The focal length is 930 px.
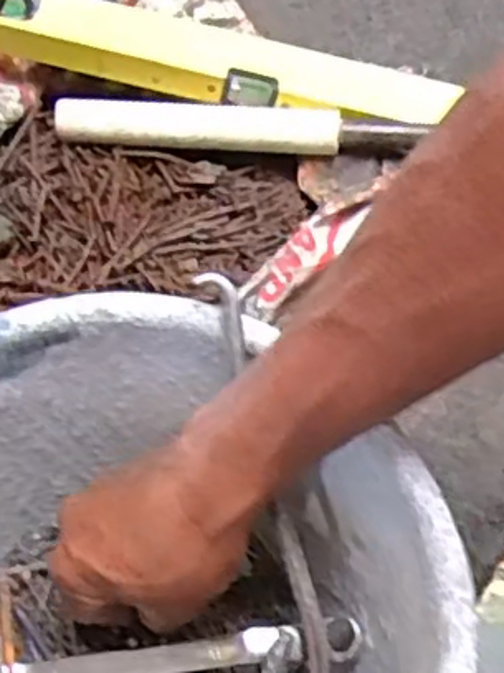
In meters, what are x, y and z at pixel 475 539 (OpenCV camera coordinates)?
(0.137, 0.126, 0.581)

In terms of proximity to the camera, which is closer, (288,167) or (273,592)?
(273,592)

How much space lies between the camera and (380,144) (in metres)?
0.715

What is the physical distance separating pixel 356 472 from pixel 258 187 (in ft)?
1.127

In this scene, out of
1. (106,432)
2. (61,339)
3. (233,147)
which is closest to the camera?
(61,339)

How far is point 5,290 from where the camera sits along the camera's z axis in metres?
0.648

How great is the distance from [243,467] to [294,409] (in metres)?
0.035

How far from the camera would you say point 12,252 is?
2.168 feet

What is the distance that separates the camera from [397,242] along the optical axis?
0.315 meters

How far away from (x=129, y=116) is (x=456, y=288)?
0.458 meters

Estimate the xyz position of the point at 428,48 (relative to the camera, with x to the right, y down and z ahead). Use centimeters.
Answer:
(15.9, -26.0, 86.6)

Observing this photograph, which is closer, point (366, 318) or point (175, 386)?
point (366, 318)

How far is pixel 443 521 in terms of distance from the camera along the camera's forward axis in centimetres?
37.0

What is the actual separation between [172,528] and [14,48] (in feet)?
1.485

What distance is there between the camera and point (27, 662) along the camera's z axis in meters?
0.491

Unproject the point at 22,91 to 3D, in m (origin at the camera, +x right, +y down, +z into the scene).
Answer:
(-0.179, -0.190, 0.720)

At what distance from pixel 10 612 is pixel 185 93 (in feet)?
1.344

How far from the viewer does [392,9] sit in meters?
0.895

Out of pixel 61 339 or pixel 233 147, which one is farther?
pixel 233 147

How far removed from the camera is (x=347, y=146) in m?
0.718

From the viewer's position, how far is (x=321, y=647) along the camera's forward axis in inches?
17.09

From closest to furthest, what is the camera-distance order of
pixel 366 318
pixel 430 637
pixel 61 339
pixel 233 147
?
pixel 366 318, pixel 430 637, pixel 61 339, pixel 233 147

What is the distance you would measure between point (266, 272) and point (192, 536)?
25.0cm
